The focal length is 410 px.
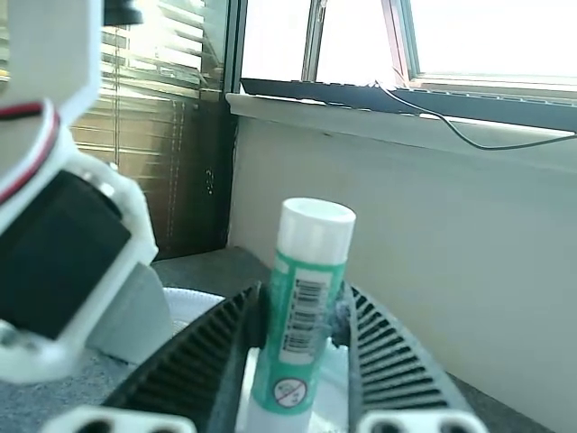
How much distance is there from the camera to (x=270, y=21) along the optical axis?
0.688 m

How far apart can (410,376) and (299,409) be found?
5.0cm

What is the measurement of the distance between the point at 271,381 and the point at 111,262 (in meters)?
0.058

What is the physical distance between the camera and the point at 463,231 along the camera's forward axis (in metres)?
0.423

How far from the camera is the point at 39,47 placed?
10.0 centimetres

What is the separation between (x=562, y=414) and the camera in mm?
374

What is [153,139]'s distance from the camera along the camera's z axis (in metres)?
0.645

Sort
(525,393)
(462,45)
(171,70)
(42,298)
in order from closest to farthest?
(42,298) → (525,393) → (171,70) → (462,45)

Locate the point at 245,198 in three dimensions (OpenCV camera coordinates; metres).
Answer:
(-0.091, -0.033, 0.699)

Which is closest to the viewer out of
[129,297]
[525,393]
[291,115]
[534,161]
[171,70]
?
[129,297]

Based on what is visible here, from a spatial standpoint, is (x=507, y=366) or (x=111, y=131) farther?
(x=111, y=131)

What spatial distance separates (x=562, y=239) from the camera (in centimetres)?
35.8

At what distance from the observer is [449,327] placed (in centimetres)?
44.9

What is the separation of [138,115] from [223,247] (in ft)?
0.891

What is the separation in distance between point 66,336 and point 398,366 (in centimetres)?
7.6

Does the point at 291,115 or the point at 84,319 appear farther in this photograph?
the point at 291,115

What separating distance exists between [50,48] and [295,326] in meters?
0.095

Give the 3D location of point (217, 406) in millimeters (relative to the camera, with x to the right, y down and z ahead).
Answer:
(-17, 39, 83)

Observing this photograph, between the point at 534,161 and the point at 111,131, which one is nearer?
the point at 534,161

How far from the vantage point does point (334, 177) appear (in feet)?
1.785

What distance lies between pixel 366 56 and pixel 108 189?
0.865m

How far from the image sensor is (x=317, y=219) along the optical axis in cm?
10.7

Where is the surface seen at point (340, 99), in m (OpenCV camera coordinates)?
(0.049, -0.138, 0.478)
